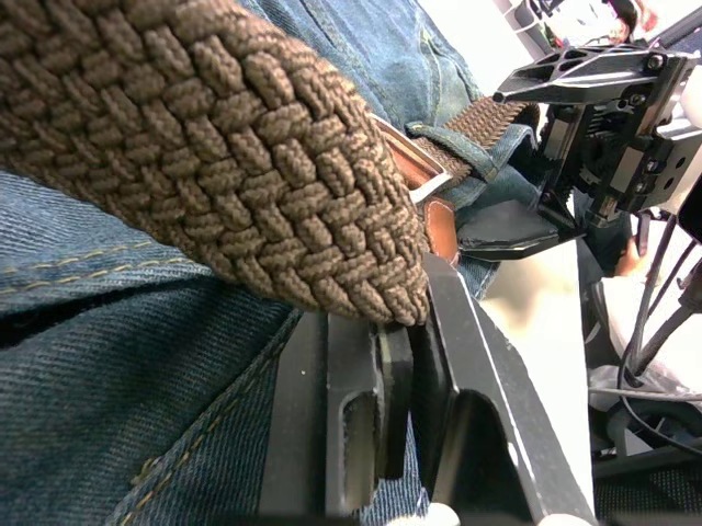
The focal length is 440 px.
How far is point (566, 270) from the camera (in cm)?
30.0
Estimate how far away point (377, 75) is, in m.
0.22
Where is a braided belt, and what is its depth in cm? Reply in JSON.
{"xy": [181, 115], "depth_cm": 5.2}
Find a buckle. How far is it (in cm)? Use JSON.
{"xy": [425, 174], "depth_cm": 17.2}
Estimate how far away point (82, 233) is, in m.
0.09
